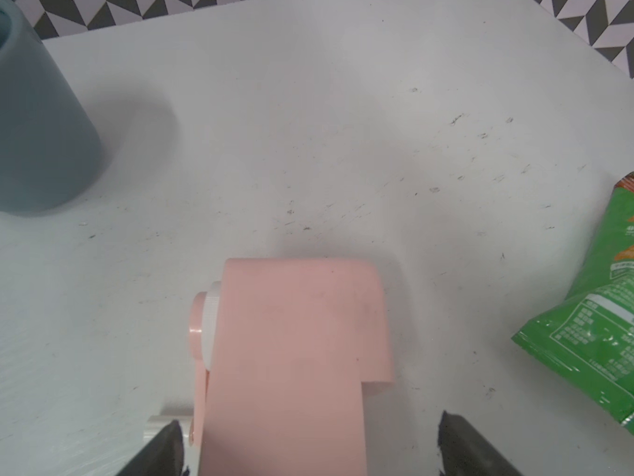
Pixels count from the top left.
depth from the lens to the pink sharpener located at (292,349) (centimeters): 10.4
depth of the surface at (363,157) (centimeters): 23.2
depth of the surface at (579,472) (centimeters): 15.5
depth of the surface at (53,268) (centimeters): 15.7
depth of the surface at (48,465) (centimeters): 11.9
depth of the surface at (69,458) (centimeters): 12.2
